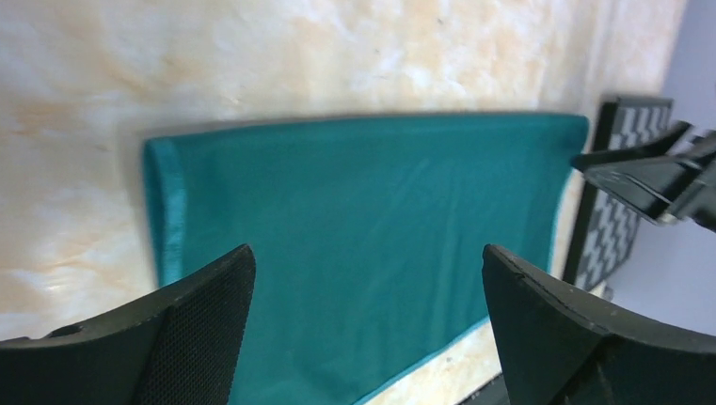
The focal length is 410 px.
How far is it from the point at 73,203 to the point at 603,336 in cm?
19.0

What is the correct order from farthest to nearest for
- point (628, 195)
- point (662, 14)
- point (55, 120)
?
point (662, 14) > point (628, 195) > point (55, 120)

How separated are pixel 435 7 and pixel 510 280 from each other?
0.223m

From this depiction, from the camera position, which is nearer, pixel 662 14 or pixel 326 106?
pixel 326 106

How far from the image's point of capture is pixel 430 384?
0.422 meters

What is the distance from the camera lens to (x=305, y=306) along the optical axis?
27.1 cm

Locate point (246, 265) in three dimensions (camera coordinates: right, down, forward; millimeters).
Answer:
(-38, 21, 138)

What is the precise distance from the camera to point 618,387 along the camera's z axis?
0.219 ft

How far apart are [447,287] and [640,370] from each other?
0.331 meters

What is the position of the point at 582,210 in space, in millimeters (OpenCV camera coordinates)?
(322, 11, 570)

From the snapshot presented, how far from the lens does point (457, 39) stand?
30.0 centimetres

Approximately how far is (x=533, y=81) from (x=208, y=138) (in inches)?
12.74

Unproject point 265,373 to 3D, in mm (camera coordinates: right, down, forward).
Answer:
(-60, 111, 264)

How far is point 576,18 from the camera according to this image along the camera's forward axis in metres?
0.418

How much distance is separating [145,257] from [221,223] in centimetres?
3.9

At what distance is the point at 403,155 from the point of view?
295 millimetres

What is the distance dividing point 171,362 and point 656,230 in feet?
3.070

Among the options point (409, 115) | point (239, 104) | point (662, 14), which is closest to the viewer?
point (239, 104)

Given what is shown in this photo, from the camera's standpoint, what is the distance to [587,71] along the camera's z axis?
47.1 centimetres

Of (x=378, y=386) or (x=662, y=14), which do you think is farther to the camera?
(x=662, y=14)

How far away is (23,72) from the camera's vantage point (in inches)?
5.84

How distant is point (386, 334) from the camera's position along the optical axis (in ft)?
1.110

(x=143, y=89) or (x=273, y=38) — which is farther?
(x=273, y=38)
